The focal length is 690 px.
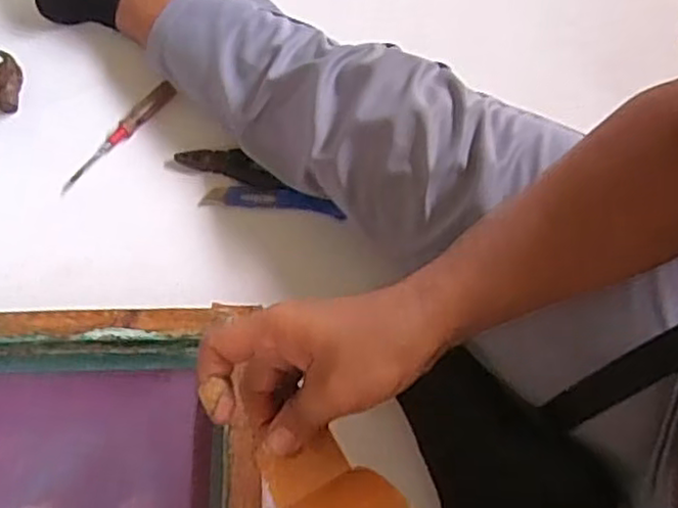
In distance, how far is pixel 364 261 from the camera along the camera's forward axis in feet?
2.036

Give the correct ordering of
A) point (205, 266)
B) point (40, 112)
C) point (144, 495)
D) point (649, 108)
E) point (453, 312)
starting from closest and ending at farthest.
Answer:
1. point (453, 312)
2. point (649, 108)
3. point (144, 495)
4. point (205, 266)
5. point (40, 112)

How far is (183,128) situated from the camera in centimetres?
72.8

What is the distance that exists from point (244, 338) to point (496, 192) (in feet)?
0.854

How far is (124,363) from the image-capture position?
0.644 m

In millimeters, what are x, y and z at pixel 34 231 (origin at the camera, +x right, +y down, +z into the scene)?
(-320, -24, 700)

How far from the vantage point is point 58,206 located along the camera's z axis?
71.4 centimetres

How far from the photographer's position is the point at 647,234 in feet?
1.408

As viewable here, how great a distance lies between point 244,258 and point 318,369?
31.1cm

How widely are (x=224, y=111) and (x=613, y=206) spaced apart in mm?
425

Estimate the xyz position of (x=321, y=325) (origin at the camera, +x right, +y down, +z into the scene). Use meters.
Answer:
(-0.011, 0.039, 0.390)

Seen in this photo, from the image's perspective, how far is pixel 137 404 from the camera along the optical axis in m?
0.630

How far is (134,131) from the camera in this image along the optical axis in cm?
73.7

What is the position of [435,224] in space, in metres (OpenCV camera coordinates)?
(0.078, -0.026, 0.573)

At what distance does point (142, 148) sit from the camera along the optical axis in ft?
2.406

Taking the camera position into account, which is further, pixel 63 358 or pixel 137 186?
pixel 137 186

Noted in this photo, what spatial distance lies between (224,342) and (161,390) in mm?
273

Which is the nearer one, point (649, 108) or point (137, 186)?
point (649, 108)

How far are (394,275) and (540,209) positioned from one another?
21.1cm

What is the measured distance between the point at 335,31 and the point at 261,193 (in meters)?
0.797

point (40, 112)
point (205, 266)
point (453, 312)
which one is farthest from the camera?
point (40, 112)

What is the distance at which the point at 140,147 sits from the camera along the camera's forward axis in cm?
73.3

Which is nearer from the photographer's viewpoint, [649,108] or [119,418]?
[649,108]
